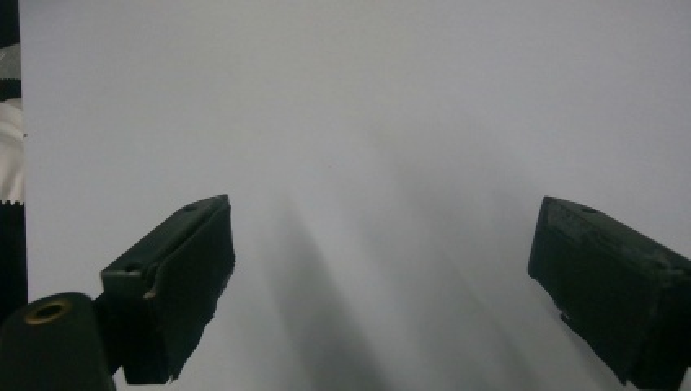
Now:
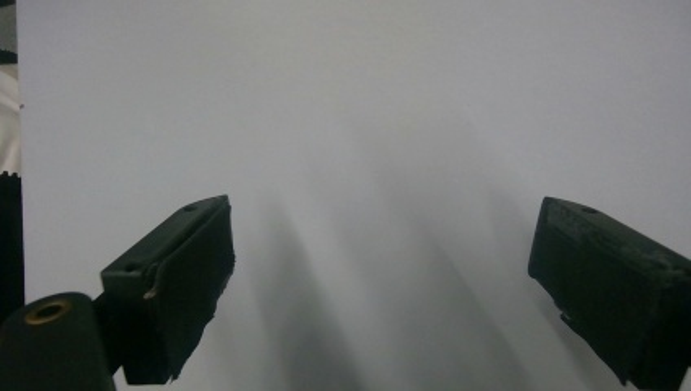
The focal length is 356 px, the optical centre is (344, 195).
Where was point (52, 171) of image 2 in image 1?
[53, 192]
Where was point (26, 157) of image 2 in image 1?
[30, 180]
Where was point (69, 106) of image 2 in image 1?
[67, 131]
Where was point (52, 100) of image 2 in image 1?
[53, 126]
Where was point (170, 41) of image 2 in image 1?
[158, 63]
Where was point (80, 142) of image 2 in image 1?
[78, 163]
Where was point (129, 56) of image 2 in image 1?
[121, 80]
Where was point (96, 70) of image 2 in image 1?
[92, 96]
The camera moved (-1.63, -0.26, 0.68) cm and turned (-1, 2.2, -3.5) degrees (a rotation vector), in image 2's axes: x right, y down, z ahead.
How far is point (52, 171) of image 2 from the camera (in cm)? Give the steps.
In image 1: (53, 192)
Lens distortion: small
Corrected for the turn = (53, 192) rotated by (1, -2.2, 3.5) degrees = (30, 167)
Parallax in x = 30 - 52 = -22 px
Pixels from centre = 30 - 344 = -314 px
Depth = (focal length · move right - pixels from centre · move ahead) / parallax = (356 · (-1.63) - (-314) · 0.68) / (-22) = (-580.28 - (-213.52)) / (-22) = -366.76 / (-22) = 16.7 cm
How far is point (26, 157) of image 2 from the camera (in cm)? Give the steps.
In image 1: (30, 180)
Lens distortion: small
Corrected for the turn = (30, 180) rotated by (1, -2.2, 3.5) degrees = (6, 153)
Parallax in x = 6 - 26 = -20 px
Pixels from centre = 6 - 344 = -338 px
Depth = (focal length · move right - pixels from centre · move ahead) / parallax = (356 · (-1.63) - (-338) · 0.68) / (-20) = (-580.28 - (-229.84)) / (-20) = -350.44 / (-20) = 17.5 cm
